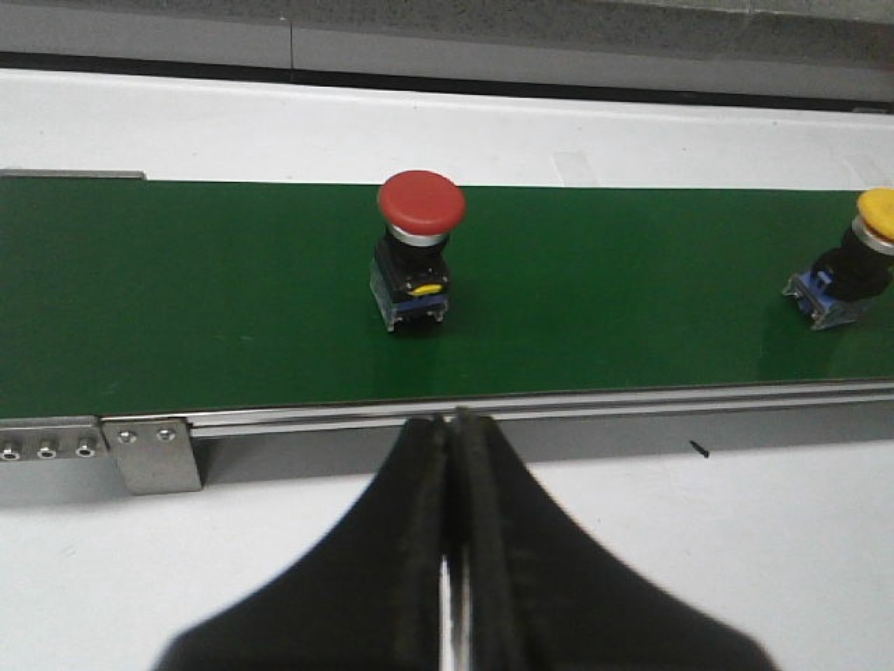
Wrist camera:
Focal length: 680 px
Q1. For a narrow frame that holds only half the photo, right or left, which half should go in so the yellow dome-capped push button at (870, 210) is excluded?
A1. left

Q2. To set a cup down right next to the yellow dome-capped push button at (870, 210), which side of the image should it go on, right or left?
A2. right

